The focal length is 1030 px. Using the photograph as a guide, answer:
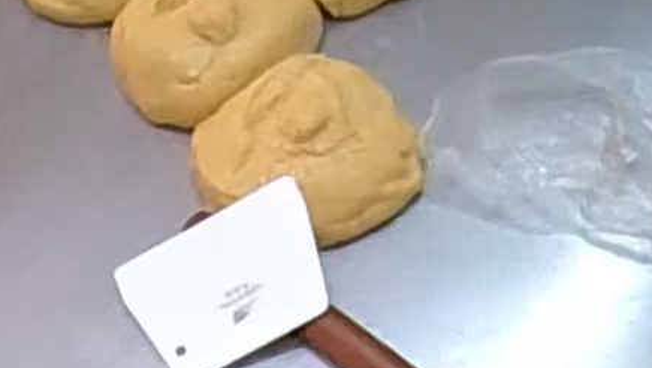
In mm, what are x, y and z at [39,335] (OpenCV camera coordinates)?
(-183, 97, 658)

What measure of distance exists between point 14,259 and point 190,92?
0.165 meters

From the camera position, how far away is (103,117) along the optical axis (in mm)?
732

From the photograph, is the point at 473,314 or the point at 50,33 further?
the point at 50,33

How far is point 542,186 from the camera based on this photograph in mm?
680

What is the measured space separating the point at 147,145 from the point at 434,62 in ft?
0.749

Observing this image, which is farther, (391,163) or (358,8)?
(358,8)

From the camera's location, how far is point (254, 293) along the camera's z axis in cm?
64.2

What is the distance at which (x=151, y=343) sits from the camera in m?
0.650

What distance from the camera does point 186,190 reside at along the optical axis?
68.6 cm

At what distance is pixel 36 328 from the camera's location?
0.661 m

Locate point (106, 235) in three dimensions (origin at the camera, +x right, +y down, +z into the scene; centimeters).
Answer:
(-14.4, 3.4, 68.0)

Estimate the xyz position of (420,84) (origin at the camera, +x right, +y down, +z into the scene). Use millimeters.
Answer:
(72, -76, 786)

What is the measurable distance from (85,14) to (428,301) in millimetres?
342

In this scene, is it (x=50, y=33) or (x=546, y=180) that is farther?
(x=50, y=33)

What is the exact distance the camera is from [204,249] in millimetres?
660

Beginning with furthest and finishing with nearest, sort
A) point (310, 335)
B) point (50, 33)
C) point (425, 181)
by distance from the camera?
point (50, 33) → point (425, 181) → point (310, 335)

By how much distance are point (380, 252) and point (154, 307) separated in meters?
0.153

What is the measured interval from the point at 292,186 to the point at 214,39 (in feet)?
0.439

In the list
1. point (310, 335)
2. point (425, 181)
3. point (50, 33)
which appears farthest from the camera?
point (50, 33)

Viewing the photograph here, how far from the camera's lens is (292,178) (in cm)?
65.4

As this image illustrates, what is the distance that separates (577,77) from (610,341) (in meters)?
0.180

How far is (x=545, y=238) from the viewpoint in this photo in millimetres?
676
